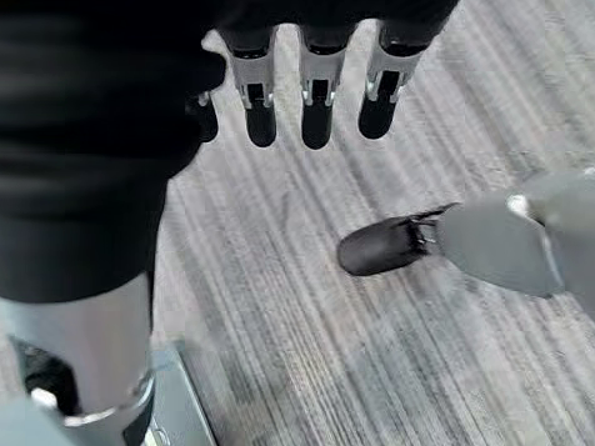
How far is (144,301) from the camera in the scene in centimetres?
6.9

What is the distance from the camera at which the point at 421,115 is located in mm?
552

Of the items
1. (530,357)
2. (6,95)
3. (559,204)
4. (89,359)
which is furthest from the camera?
(530,357)

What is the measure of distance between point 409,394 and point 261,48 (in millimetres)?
500

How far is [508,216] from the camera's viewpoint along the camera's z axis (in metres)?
0.196

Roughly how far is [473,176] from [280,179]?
10.19 inches

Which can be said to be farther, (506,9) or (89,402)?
(506,9)

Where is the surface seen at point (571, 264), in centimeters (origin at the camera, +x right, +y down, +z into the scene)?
(10.5, 1.6, 15.4)

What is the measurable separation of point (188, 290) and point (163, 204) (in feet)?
1.757

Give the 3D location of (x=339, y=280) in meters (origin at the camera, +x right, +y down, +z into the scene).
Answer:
(0.057, 0.079, 0.540)

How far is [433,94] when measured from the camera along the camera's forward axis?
55.4cm

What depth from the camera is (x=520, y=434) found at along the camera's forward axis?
0.488 m

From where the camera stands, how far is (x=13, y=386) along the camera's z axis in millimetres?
577

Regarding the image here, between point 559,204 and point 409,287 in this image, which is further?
point 409,287

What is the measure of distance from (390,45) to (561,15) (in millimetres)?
567

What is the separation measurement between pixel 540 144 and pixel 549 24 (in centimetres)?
16.6

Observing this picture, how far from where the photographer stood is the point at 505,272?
0.219m

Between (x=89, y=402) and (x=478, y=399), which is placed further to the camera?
(x=478, y=399)

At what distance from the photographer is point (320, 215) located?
1.818 ft

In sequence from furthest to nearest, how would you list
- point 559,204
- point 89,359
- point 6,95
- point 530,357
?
point 530,357 > point 559,204 > point 89,359 > point 6,95

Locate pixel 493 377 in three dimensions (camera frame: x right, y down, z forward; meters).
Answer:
(0.243, 0.193, 0.498)

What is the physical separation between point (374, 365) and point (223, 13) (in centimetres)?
51.9

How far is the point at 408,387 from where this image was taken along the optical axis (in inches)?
20.08
